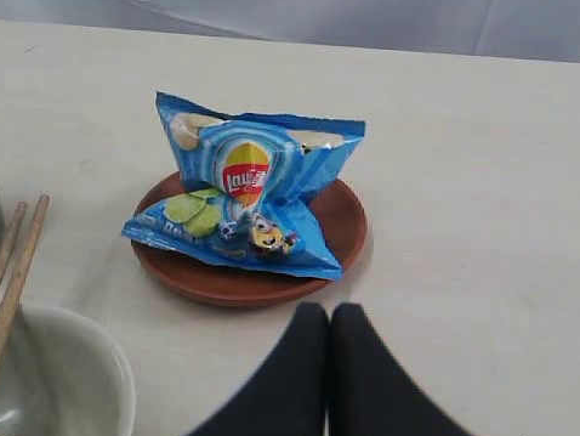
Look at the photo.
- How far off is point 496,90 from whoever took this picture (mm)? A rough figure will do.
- Approximately 568 mm.
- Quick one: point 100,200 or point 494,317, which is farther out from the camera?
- I'd go with point 100,200.
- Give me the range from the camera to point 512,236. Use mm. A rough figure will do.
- About 398 mm.
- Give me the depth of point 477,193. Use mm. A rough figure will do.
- Estimated at 436 mm.
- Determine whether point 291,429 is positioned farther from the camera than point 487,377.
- Nope.
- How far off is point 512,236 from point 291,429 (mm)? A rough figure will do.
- Estimated: 359 mm.
